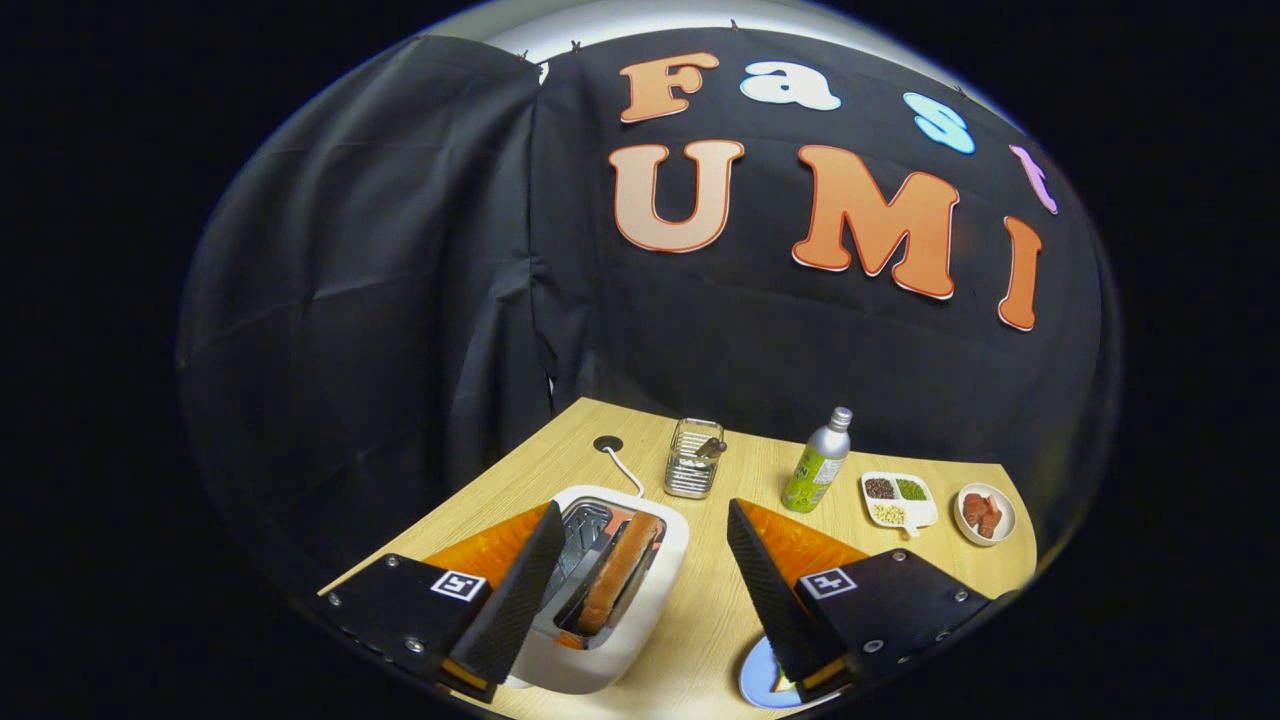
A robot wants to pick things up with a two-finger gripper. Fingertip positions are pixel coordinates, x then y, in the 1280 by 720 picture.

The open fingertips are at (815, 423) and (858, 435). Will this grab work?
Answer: Yes

